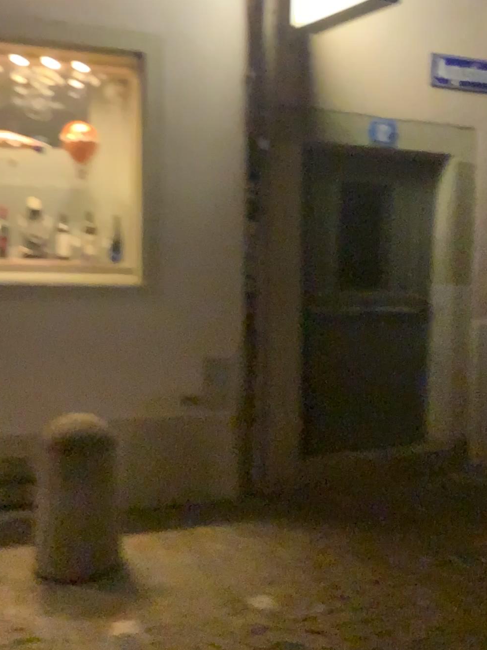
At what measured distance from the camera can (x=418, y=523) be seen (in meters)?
4.23

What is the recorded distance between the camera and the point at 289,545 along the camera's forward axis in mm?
3906

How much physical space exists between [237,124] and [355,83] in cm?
84

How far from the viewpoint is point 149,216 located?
4.37 meters

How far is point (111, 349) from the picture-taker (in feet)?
14.4

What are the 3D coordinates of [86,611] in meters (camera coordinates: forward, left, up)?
(3.24, 0.62, -1.13)

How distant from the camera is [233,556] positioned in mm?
3764

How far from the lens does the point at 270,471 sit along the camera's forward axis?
15.9ft

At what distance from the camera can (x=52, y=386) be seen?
4309 mm

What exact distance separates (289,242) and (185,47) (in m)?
1.28

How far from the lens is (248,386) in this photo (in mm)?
4710

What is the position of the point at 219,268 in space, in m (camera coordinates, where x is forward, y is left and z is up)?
(4.56, 0.14, 0.32)

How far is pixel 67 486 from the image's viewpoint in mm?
3574

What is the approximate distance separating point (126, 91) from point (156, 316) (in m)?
1.26

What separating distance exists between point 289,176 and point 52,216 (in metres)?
1.42

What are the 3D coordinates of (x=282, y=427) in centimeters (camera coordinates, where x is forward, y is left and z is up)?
(488, -23, -62)
